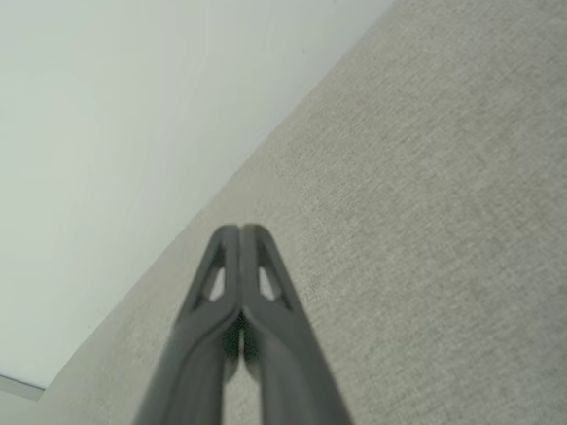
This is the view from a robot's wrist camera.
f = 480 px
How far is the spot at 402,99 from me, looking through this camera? 29.9 cm
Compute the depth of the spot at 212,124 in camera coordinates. 54.6 cm
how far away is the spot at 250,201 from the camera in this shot 40.7 cm
